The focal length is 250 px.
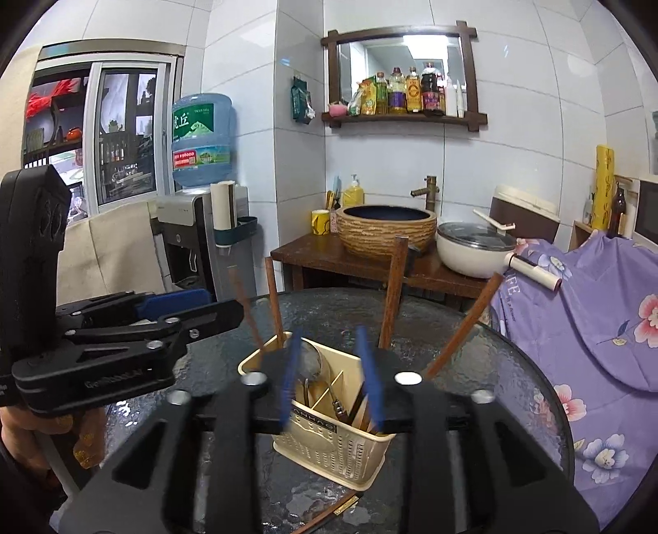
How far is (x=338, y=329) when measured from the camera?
512 mm

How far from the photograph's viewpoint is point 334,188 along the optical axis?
121.5 cm

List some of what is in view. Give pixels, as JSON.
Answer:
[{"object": "chopstick", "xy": [333, 509]}]

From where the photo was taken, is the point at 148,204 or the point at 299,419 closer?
the point at 299,419

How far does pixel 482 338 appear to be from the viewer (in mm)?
444

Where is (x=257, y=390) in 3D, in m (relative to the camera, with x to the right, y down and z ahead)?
(-0.023, 0.041, 0.074)

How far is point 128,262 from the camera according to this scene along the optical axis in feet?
2.79

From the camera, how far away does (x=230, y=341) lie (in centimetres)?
46.7

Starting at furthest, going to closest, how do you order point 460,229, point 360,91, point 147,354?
point 360,91 > point 460,229 > point 147,354

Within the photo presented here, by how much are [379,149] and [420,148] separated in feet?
0.63

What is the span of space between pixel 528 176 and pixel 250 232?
1221mm

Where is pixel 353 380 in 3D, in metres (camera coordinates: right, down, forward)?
(0.023, 0.109, 0.221)

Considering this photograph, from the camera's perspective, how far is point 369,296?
0.64 m

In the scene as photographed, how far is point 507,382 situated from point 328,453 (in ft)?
1.12

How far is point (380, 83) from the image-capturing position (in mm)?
892

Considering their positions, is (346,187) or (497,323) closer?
(497,323)

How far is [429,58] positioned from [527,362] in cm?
123.8

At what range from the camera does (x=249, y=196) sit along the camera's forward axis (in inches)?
40.27
